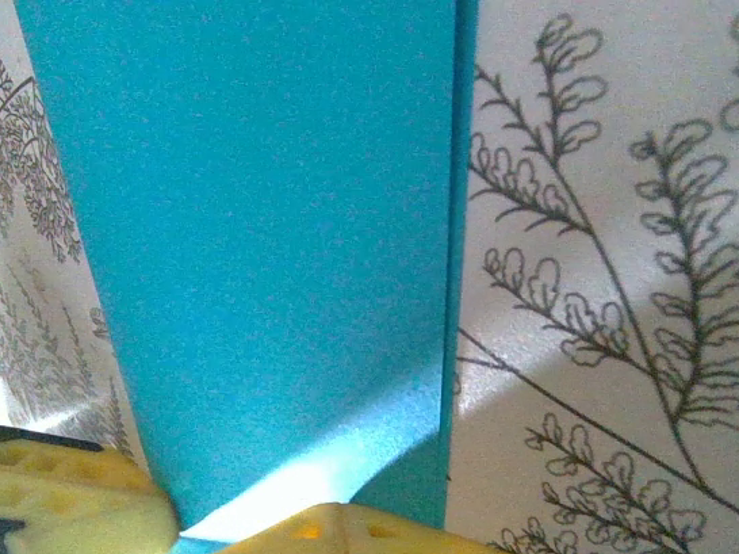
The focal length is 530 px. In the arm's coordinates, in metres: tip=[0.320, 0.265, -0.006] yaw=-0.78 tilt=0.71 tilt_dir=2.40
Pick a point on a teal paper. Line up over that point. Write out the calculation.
Teal paper: at (257, 152)
Spot straight below the gripper: (354, 526)
Gap right in the image ≈ -0.016 m
Gap up in the image ≈ 0.063 m
Image right, in the arm's axes = (cos(yaw), sin(yaw)) = (cos(-0.78), sin(-0.78)) = (0.711, -0.703)
Image up, in the arm's axes = (-sin(yaw), cos(yaw)) = (0.703, 0.711)
Move = gap right × image right + gap up × image up = -0.016 × (0.711, -0.703) + 0.063 × (0.703, 0.711) = (0.033, 0.056) m
New position = tip + move = (0.320, 0.265) + (0.033, 0.056) = (0.353, 0.321) m
Length of the move = √(0.033² + 0.056²) = 0.065 m
Lined up to begin with (within 0.02 m)? 0.065 ≥ 0.02, so no
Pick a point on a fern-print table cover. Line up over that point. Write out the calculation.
Fern-print table cover: at (616, 430)
Spot straight below the gripper: (354, 526)
Gap right in the image ≈ 0.036 m
Gap up in the image ≈ 0.040 m
Image right, in the arm's axes = (cos(yaw), sin(yaw)) = (cos(-0.78), sin(-0.78)) = (0.711, -0.703)
Image up, in the arm's axes = (-sin(yaw), cos(yaw)) = (0.703, 0.711)
Move = gap right × image right + gap up × image up = 0.036 × (0.711, -0.703) + 0.040 × (0.703, 0.711) = (0.054, 0.003) m
New position = tip + move = (0.320, 0.265) + (0.054, 0.003) = (0.374, 0.268) m
Length of the move = √(0.054² + 0.003²) = 0.054 m
Lined up to begin with (within 0.02 m)? 0.054 ≥ 0.02, so no
